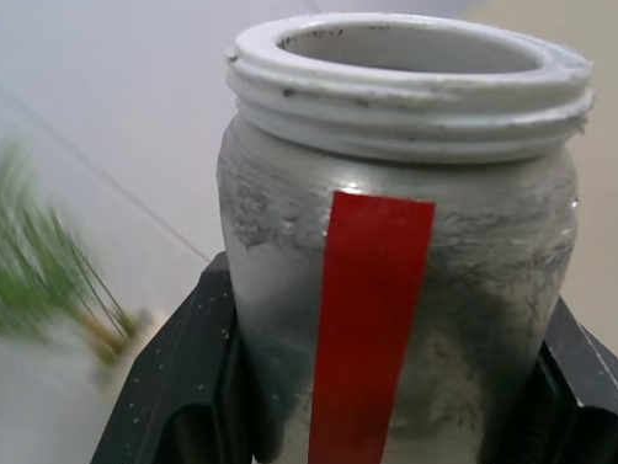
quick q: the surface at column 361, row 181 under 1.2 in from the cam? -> No.
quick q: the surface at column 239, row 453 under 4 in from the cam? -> Yes.
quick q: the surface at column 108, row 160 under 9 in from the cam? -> No.
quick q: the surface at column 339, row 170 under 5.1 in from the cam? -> Yes.
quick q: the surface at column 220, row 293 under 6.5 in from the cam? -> Yes.
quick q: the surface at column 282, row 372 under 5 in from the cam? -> Yes.
